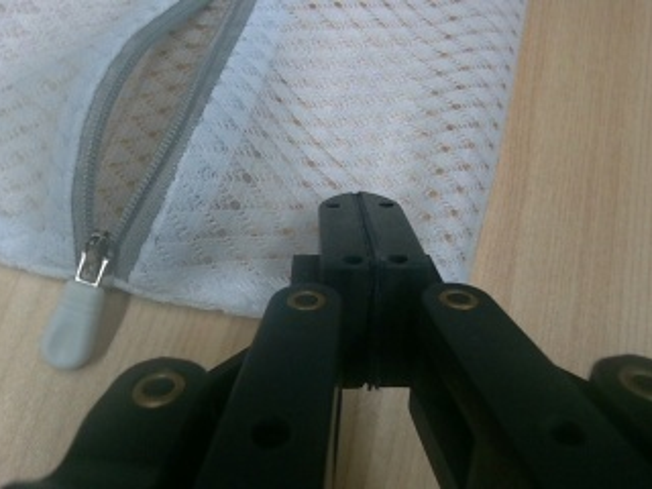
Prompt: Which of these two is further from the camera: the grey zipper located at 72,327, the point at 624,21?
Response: point at 624,21

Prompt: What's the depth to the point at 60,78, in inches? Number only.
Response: 4.3

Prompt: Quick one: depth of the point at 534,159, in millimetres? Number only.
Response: 127

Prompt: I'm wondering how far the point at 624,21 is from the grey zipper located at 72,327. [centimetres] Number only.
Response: 18.7

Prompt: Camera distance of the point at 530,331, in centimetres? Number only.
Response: 11.4

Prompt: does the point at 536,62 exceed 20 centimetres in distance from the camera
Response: nope

